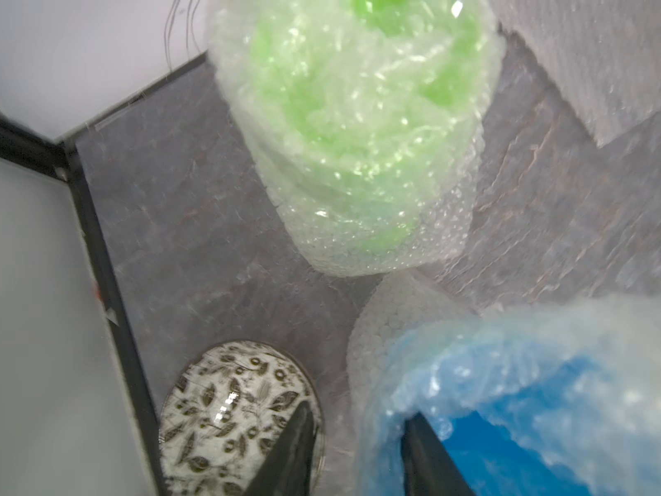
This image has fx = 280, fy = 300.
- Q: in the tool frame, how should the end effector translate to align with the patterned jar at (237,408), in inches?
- left 3.4 inches; down 3.9 inches
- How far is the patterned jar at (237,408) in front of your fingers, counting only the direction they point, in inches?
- approximately 2.7 inches
